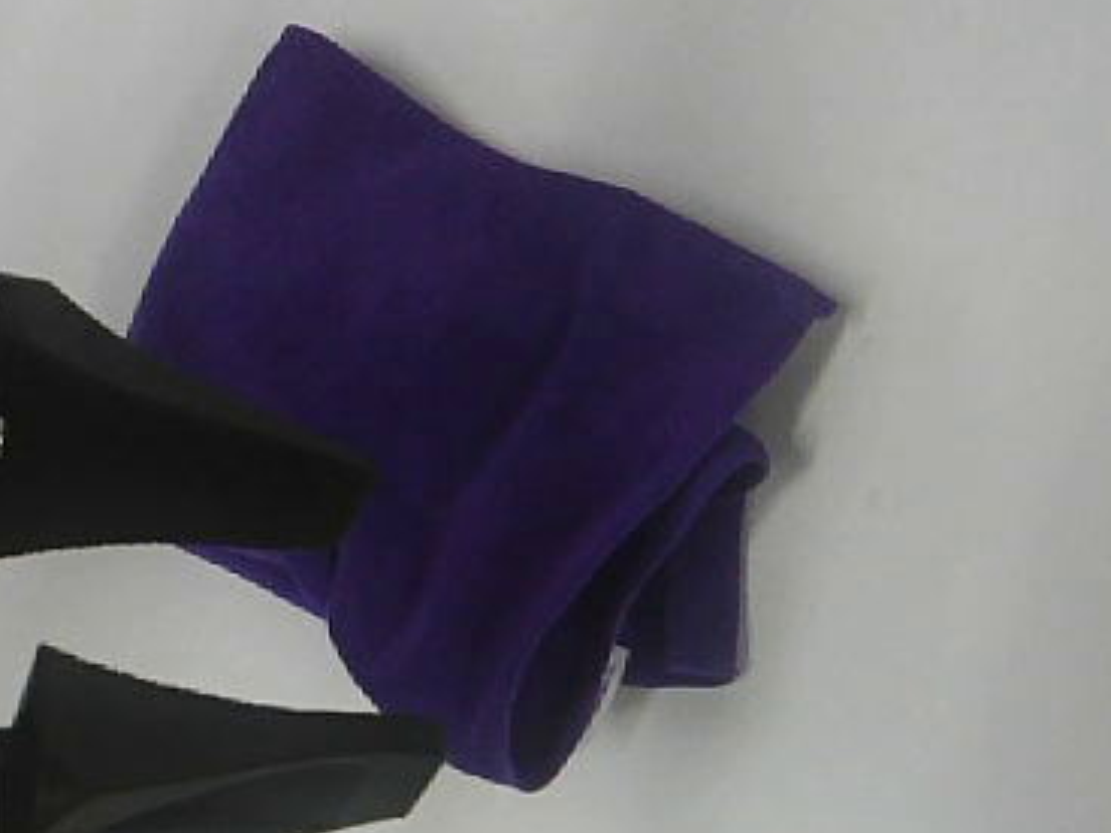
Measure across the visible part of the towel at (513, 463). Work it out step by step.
Actual size ≈ 18.3 cm
Edges: (147, 282), (745, 579)
Size in pixels = √((745 − 147)² + (579 − 282)²) = 668 px
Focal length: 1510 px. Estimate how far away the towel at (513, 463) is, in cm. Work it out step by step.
Distance = focal length × actual size ÷ size in pixels = 1510 × 18.3 ÷ 668 = 41.4 cm
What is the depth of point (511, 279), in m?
0.394
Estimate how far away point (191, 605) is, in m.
0.416
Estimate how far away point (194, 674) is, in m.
0.415
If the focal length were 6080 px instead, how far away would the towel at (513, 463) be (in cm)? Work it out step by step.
Distance = focal length × actual size ÷ size in pixels = 6080 × 18.3 ÷ 668 = 166.6 cm
